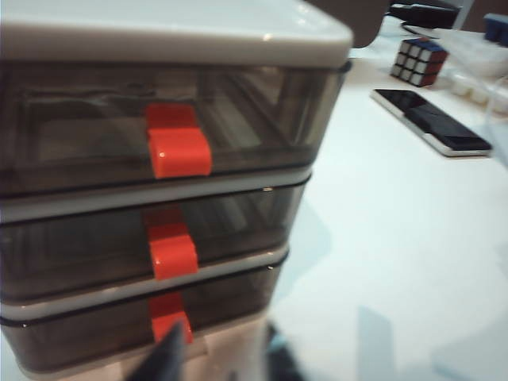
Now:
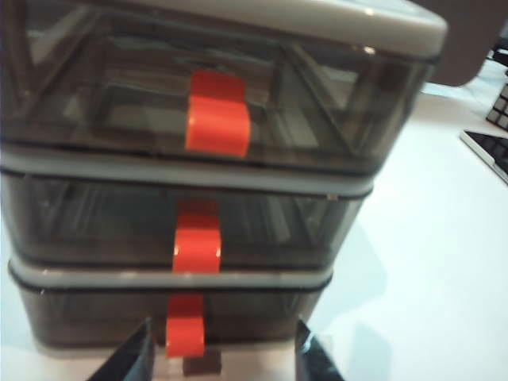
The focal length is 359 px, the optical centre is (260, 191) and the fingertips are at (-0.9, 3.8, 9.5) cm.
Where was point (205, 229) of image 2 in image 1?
[176, 236]
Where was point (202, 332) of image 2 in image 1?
[188, 323]
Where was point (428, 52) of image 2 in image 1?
[340, 62]
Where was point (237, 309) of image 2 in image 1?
[213, 295]
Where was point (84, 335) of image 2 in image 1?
[73, 353]
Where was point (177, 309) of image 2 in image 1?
[159, 309]
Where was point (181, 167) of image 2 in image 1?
[146, 190]
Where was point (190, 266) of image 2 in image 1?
[172, 271]
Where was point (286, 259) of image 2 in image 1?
[249, 244]
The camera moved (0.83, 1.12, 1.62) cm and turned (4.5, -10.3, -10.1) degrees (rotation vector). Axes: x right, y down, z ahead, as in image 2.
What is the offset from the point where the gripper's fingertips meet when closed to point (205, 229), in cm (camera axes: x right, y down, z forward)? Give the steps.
In image 1: (176, 236)
Lens distortion: small
With the camera's turn undone = (176, 236) rotated by (-4.5, 10.3, 10.1) degrees = (232, 254)
Parallax in x = 232 − 205 = 27 px
Pixels from centre = 232 − 260 = -28 px
Depth = (focal length × move right − pixels from centre × move ahead) / parallax = (359 × 0.83 − (-28) × 1.62) / 27 = (297.97 − (-45.36)) / 27 = 343.33 / 27 = 12.7 cm
Right of the camera = (x − centre x) × depth / focal length = (205 − 260) × 12.7 / 359 = -1.9 cm
Down from the camera = (y − centre y) × depth / focal length = (229 − 191) × 12.7 / 359 = 1.3 cm
Offset = (right, down, depth) − fingertips = (-1.9, 1.3, 12.7) − (-0.9, 3.8, 9.5) = (-1.0, -2.5, 3.2) cm
Would the fingertips close on that exact spot? no
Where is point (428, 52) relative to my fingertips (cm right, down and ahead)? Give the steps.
In image 1: (340, 62)
Lens distortion: small
With the camera's turn undone = (340, 62) rotated by (-4.5, 10.3, 10.1) degrees = (429, 108)
Parallax in y = 108 − 52 = 56 px
Pixels from centre = 108 − 191 = -83 px
Depth = (focal length × move down − pixels from centre × move ahead) / parallax = (359 × 1.12 − (-83) × 1.62) / 56 = (402.08 − (-134.46)) / 56 = 536.54 / 56 = 9.6 cm
Right of the camera = (x − centre x) × depth / focal length = (428 − 260) × 9.6 / 359 = 4.5 cm
Down from the camera = (y − centre y) × depth / focal length = (52 − 191) × 9.6 / 359 = -3.7 cm
Offset = (right, down, depth) − fingertips = (4.5, -3.7, 9.6) − (-0.9, 3.8, 9.5) = (5.4, -7.5, 0.1) cm
Would the fingertips close on that exact spot? no
